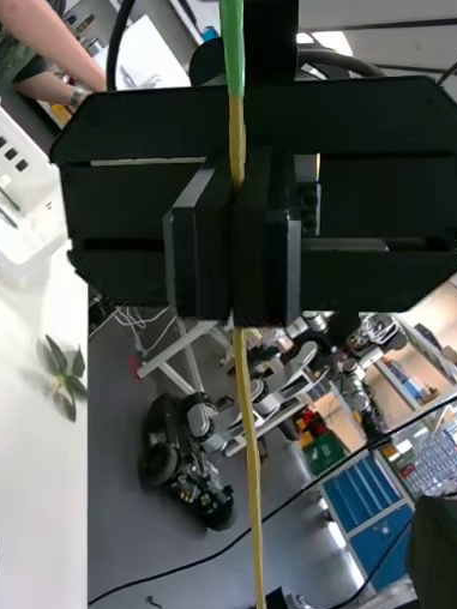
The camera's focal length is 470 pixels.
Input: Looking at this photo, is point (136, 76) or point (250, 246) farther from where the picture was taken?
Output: point (136, 76)
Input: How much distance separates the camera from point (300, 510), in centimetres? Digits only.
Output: 401
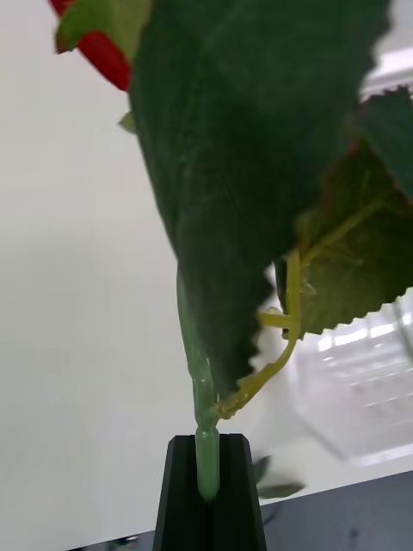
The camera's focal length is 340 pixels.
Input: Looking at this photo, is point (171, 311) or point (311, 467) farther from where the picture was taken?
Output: point (311, 467)
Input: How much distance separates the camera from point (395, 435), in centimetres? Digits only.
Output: 47
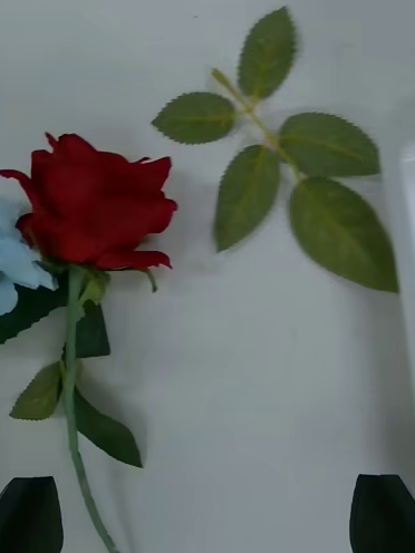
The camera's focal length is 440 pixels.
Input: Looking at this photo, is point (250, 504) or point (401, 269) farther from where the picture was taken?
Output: point (250, 504)
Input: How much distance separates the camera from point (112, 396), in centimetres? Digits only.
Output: 28
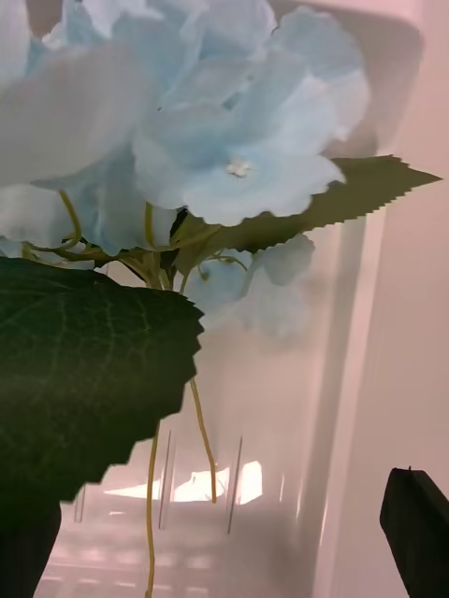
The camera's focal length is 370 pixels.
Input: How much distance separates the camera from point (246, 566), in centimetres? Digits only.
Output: 27
